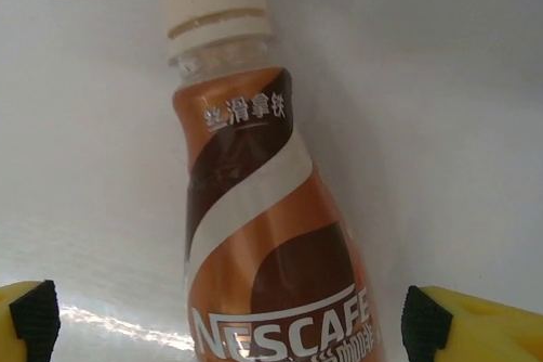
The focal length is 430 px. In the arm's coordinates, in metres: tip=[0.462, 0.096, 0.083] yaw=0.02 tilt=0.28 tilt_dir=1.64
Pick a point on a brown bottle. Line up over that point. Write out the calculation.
Brown bottle: pixel (270, 248)
Where the gripper would land: (231, 271)
Error right in the picture ≈ 0.010 m
Error up in the picture ≈ 0.006 m
Picture right, in the arm's axes = (cos(yaw), sin(yaw)) = (cos(0.02), sin(0.02)) = (1.000, 0.020)
Picture up, in the arm's axes = (-sin(yaw), cos(yaw)) = (-0.020, 1.000)
Move = error right × picture right + error up × picture up = 0.010 × (1.000, 0.020) + 0.006 × (-0.020, 1.000) = (0.010, 0.006) m
Goal = tip + move = (0.462, 0.096) + (0.010, 0.006) = (0.472, 0.102) m
Length of the move = √(0.010² + 0.006²) = 0.012 m
Lined up before the move (within 0.02 m)? 0.012 < 0.02, so yes
